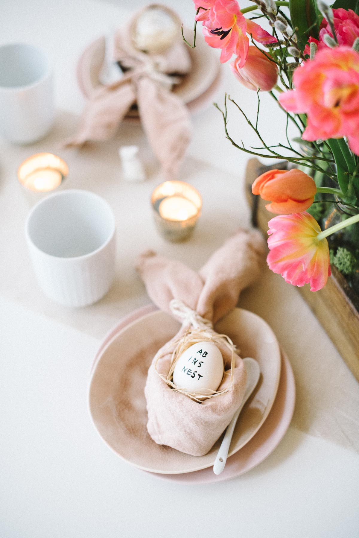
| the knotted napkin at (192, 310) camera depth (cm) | 68 |
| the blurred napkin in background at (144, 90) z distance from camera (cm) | 83 |
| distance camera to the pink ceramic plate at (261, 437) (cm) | 64 |
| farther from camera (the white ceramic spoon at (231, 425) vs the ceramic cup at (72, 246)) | ceramic cup |
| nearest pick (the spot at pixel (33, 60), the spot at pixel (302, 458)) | spot at pixel (302, 458) |
